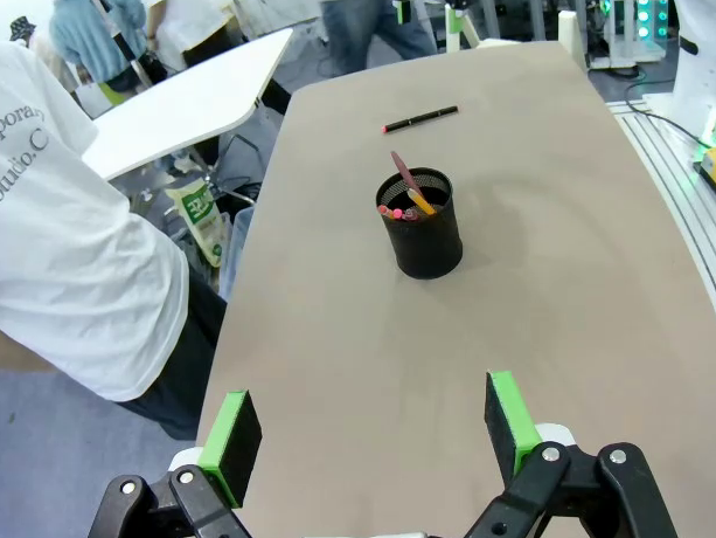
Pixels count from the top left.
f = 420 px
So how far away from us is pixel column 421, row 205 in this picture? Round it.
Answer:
16in
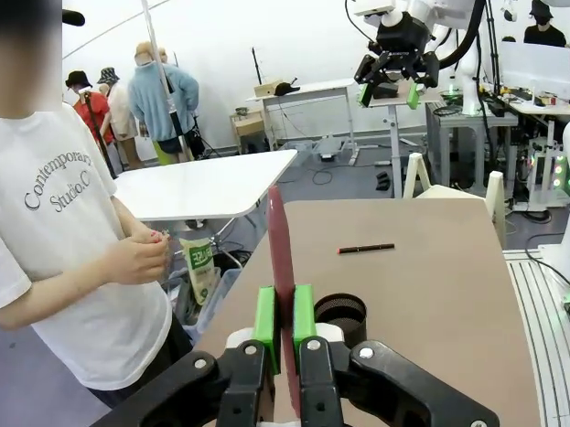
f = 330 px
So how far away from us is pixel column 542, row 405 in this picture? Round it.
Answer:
16in
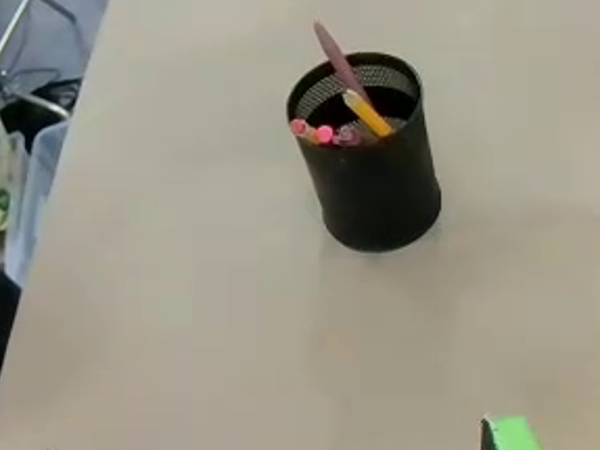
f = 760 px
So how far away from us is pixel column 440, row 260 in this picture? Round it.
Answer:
19in
